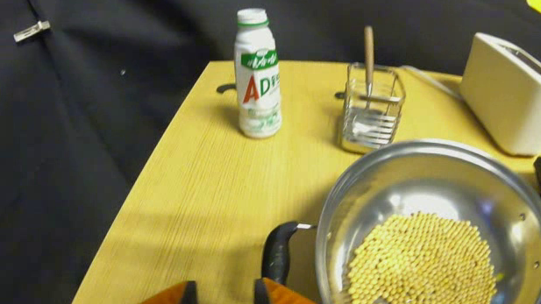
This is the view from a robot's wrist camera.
Could you figure out which of the pot at column 438, row 246 and pixel column 338, row 121 is farther away?
pixel column 338, row 121
Would the white bottle at column 257, row 73 be more than 0.54 m from the camera in this shot? Yes or no?
No
Could you check which is nearer to the camera, the wooden desk at column 206, row 187 or pixel column 46, row 180?
wooden desk at column 206, row 187
What's the distance from my viewpoint to pixel column 211, row 293, in meters? Digits only.
0.209
Need to know if pixel column 205, row 5 is further from the camera than pixel column 262, row 210. Yes or no?
Yes
Estimate how far from the lens pixel column 50, row 280 is. Use meters. Digits only.
0.440
Tell me the distance between the white bottle at column 257, row 73 and the pot at column 438, row 246. Use meters. Digits only.
0.306
